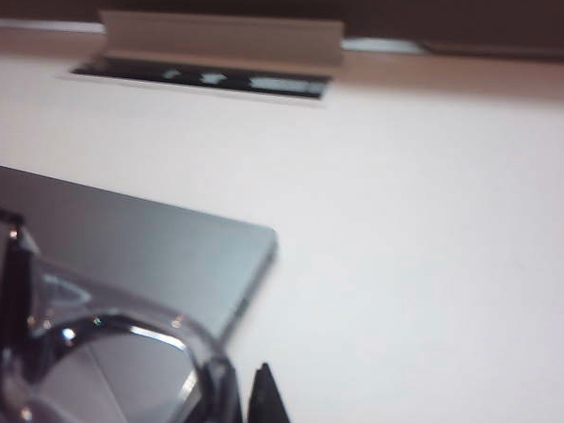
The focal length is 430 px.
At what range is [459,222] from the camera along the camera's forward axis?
0.333 meters

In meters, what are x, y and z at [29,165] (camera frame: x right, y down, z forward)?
(-0.261, -0.048, 0.449)

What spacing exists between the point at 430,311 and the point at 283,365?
3.97 inches

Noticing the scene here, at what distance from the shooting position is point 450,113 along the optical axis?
1.477 feet

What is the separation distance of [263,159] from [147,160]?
119 millimetres

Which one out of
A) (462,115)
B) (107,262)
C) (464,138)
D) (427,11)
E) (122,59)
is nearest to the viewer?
(107,262)

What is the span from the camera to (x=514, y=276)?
11.46 inches

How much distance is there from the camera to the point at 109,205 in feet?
1.162

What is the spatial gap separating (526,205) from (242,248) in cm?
22.7

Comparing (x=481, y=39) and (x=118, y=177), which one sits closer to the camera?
(x=118, y=177)

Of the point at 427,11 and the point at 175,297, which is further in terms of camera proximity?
the point at 427,11

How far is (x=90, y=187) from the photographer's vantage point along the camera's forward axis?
14.84 inches

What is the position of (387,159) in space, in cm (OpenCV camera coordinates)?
(9.9, -4.9, 40.1)

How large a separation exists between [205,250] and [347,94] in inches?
11.20

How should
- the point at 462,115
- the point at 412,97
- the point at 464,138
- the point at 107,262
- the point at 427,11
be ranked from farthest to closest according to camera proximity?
the point at 427,11 > the point at 412,97 > the point at 462,115 > the point at 464,138 > the point at 107,262

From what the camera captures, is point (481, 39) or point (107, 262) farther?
point (481, 39)

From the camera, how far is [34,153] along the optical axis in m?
0.465

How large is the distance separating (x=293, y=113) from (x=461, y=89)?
193mm

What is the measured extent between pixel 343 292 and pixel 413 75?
0.336 metres

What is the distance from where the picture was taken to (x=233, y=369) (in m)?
0.255

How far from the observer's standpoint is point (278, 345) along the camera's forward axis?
26.9cm

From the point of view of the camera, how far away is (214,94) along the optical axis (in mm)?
530

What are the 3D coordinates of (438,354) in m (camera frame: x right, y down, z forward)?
(0.093, 0.085, 0.255)
